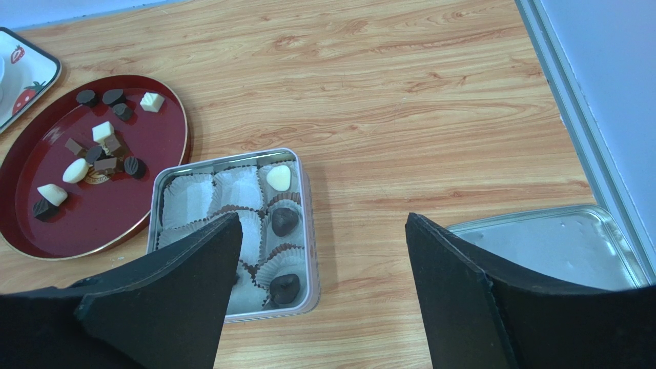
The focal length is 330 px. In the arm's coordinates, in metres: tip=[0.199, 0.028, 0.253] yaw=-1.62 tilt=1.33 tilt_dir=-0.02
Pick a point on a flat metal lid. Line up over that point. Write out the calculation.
Flat metal lid: at (554, 246)
Going straight down, the gripper lands at: (356, 291)
Gap right in the image ≈ 0.215 m
Gap up in the image ≈ 0.041 m
Image right, in the arm's axes = (cos(yaw), sin(yaw)) = (cos(-1.62), sin(-1.62)) = (-0.049, -0.999)
Image up, in the arm's axes = (-sin(yaw), cos(yaw)) = (0.999, -0.049)
Move = gap right × image right + gap up × image up = 0.215 × (-0.049, -0.999) + 0.041 × (0.999, -0.049) = (0.030, -0.217) m
Goal = tip + move = (0.199, 0.028) + (0.030, -0.217) = (0.229, -0.189) m
Distance to move = √(0.030² + (-0.217)²) = 0.219 m
Already lined up (within 0.02 m)? 0.219 ≥ 0.02, so no
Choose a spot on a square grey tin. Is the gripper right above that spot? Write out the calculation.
Square grey tin: at (232, 161)
Going straight down, the gripper lands at: (356, 291)
Gap right in the image ≈ -0.145 m
Gap up in the image ≈ 0.154 m
Image right, in the arm's axes = (cos(yaw), sin(yaw)) = (cos(-1.62), sin(-1.62)) = (-0.049, -0.999)
Image up, in the arm's axes = (-sin(yaw), cos(yaw)) = (0.999, -0.049)
Move = gap right × image right + gap up × image up = -0.145 × (-0.049, -0.999) + 0.154 × (0.999, -0.049) = (0.161, 0.137) m
Goal = tip + move = (0.199, 0.028) + (0.161, 0.137) = (0.360, 0.165) m
Distance to move = √(0.161² + 0.137²) = 0.211 m
Lined up (within 0.02 m)? 0.211 ≥ 0.02, so no
